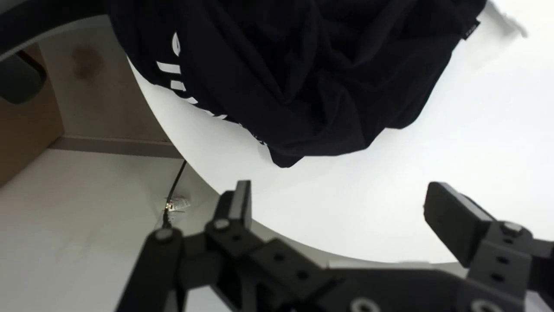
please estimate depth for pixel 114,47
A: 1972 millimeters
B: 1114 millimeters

B

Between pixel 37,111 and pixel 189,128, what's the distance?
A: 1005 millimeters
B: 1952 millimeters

A

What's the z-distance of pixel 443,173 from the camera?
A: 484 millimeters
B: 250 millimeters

A

